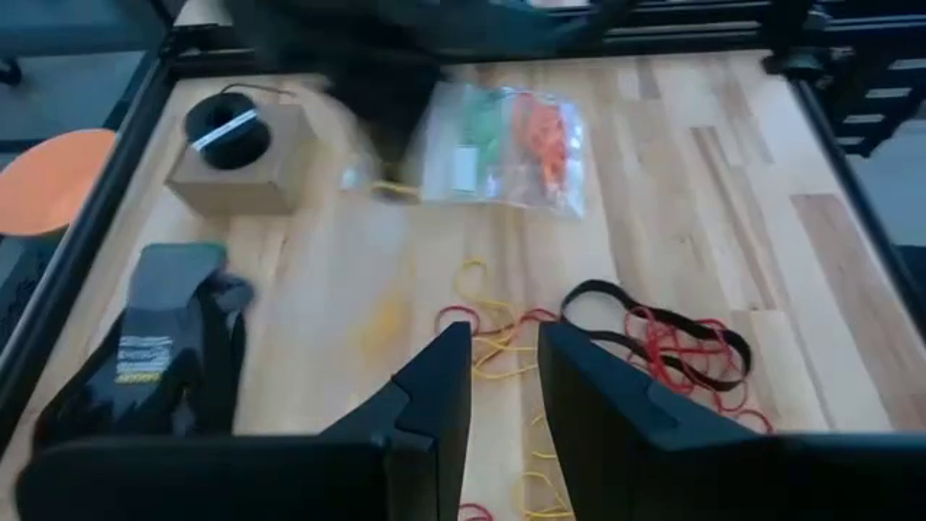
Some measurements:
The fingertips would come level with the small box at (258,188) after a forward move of 33 centimeters.
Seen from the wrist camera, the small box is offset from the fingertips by 20 centimeters left.
